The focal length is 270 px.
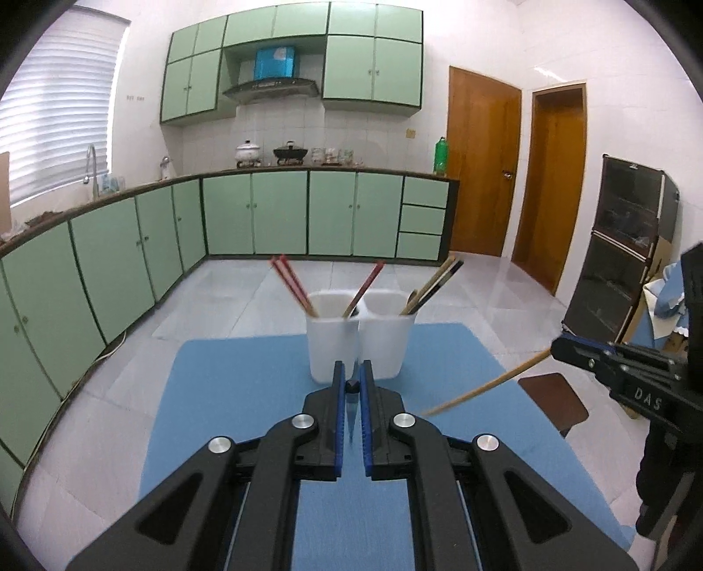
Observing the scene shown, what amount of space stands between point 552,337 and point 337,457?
1.86 m

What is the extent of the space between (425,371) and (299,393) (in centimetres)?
20.5

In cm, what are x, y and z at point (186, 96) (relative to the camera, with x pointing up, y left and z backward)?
(175.8, 142.7, -150.7)

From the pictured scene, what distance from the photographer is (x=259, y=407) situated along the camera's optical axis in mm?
339

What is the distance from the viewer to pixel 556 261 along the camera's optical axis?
1.96 meters

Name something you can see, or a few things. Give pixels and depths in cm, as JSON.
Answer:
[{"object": "blue cloth", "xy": [245, 377], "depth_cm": 38.7}, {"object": "black chopstick", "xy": [351, 387], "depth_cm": 11.8}]

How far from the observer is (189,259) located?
6.002ft

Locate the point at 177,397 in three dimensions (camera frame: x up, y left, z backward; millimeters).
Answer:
(-150, 262, -328)

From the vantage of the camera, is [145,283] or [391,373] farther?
[145,283]

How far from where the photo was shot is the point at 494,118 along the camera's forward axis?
2.00 metres

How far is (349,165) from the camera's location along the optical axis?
1.95m

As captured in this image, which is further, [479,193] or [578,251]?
[479,193]

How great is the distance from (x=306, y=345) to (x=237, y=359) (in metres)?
0.12

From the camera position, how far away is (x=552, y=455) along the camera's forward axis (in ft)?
0.84

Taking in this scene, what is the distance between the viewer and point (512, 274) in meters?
2.27

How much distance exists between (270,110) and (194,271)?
5.377 ft

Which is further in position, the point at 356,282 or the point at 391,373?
the point at 356,282

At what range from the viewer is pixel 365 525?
206 mm
